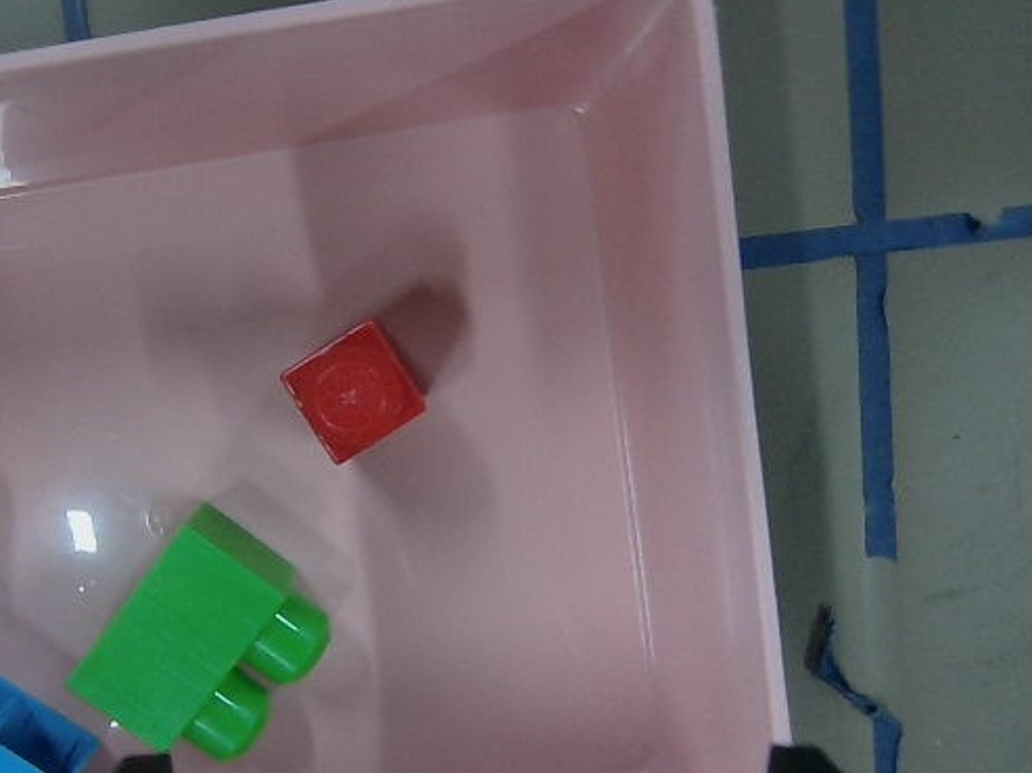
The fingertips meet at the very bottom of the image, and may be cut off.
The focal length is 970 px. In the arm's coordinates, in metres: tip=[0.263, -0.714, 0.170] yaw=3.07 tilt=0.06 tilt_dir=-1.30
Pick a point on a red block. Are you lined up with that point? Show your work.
Red block: at (354, 389)
Spot straight below the gripper: (441, 570)
Offset right in the image ≈ -0.025 m
Offset up in the image ≈ 0.061 m
Image right, in the arm's axes = (cos(yaw), sin(yaw)) = (cos(3.07), sin(3.07)) = (-0.997, 0.072)
Image up, in the arm's axes = (-sin(yaw), cos(yaw)) = (-0.072, -0.997)
Move = offset right × image right + offset up × image up = -0.025 × (-0.997, 0.072) + 0.061 × (-0.072, -0.997) = (0.021, -0.063) m
Target = tip + move = (0.263, -0.714) + (0.021, -0.063) = (0.284, -0.777) m
Distance to move = √(0.021² + (-0.063)²) = 0.066 m
Lined up (within 0.02 m)? 0.066 ≥ 0.02, so no
